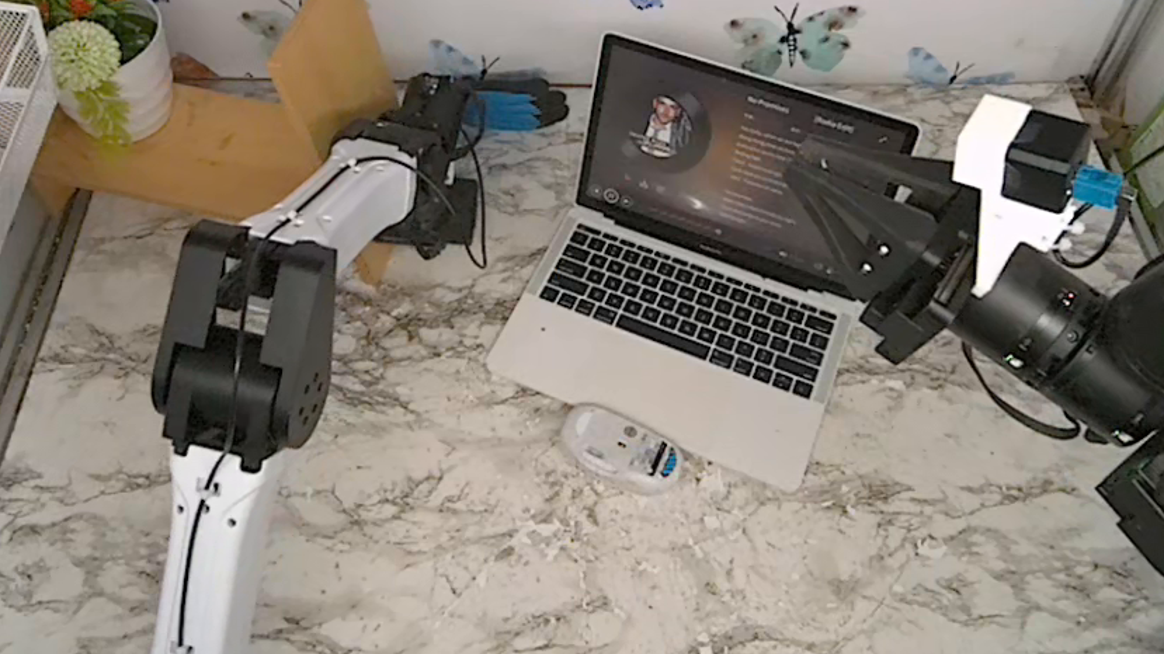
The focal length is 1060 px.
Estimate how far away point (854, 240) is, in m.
0.55
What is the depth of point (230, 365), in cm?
63.5
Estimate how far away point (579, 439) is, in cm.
91.9
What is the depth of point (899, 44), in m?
1.21
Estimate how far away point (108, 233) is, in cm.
109.8
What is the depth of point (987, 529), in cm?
90.2
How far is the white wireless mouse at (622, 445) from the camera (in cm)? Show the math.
Physical size: about 10.8 cm
Edges: (564, 422), (680, 468)
Apparent size = sqrt((680 - 564)^2 + (468 - 422)^2) = 125 px
Distance = focal length * physical size / apparent size = 1060 * 10.8 / 125 = 91.6 cm
